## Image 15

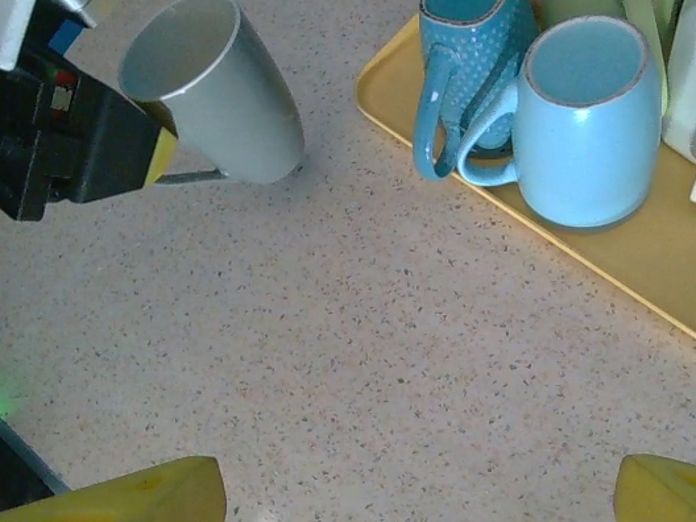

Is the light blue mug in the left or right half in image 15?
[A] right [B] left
A
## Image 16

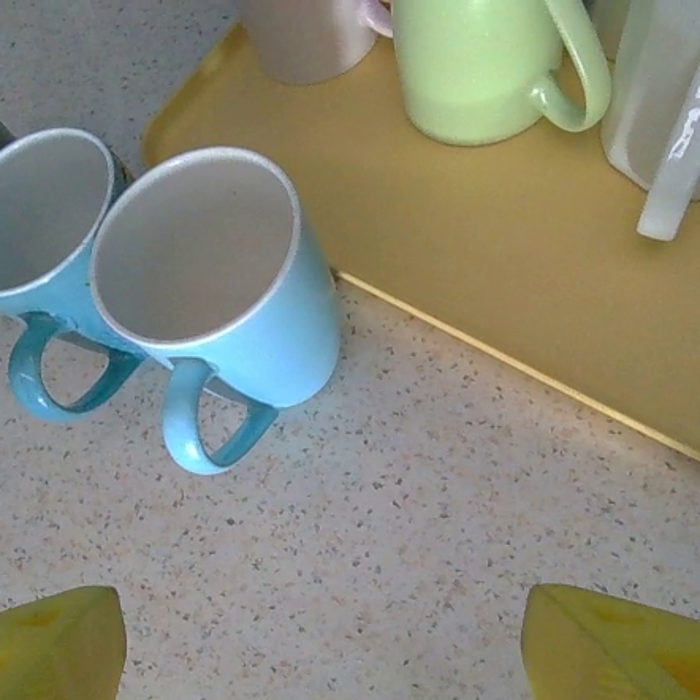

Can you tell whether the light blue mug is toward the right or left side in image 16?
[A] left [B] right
A
